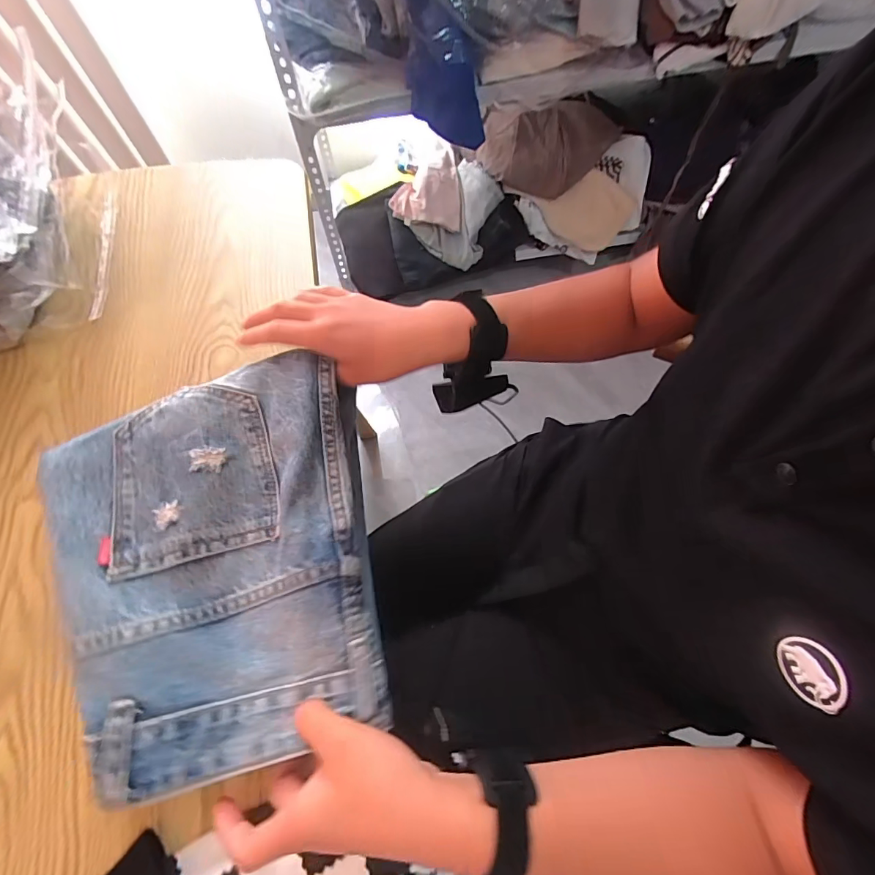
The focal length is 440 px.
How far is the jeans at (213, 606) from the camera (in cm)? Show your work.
Edges: (186, 387), (257, 770)
Physical size ≈ 29.9 cm
Size in pixels = √((257 − 186)² + (770 − 387)²) = 390 px
Distance = focal length × physical size / size in pixels = 440 × 29.9 / 390 = 33.7 cm
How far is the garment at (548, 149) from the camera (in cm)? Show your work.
Edges: (485, 135), (621, 135)
Physical size ≈ 35.9 cm
Size in pixels = 621 − 485 = 136 px
Distance = focal length × physical size / size in pixels = 440 × 35.9 / 136 = 116.1 cm
